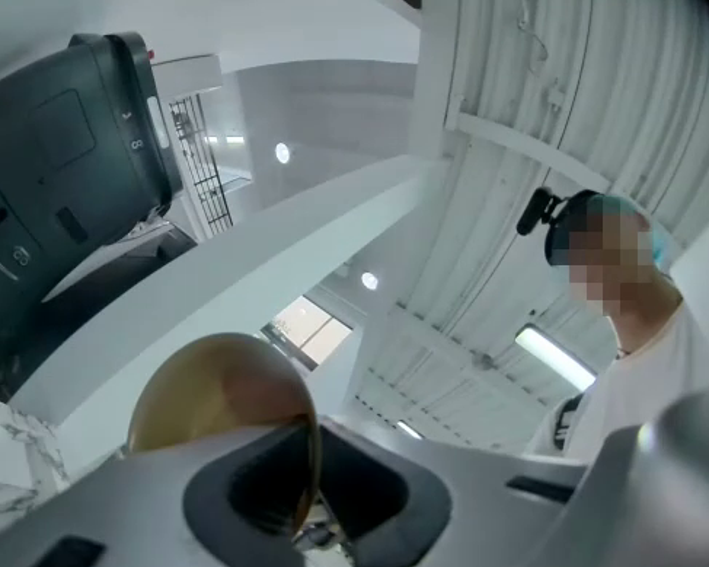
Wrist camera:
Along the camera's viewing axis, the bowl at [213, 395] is 109 millimetres out.
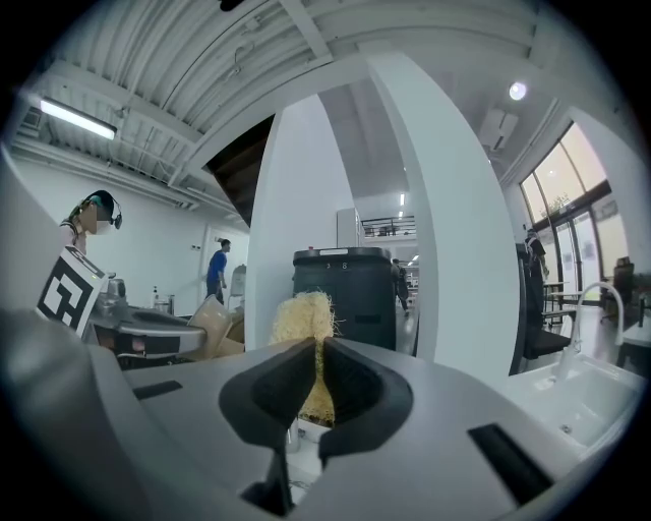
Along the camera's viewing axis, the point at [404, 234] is 4720 millimetres out.
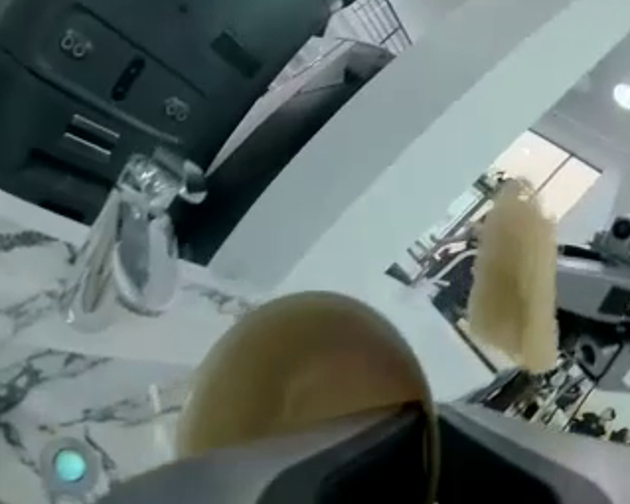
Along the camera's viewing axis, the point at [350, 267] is 558 millimetres out.
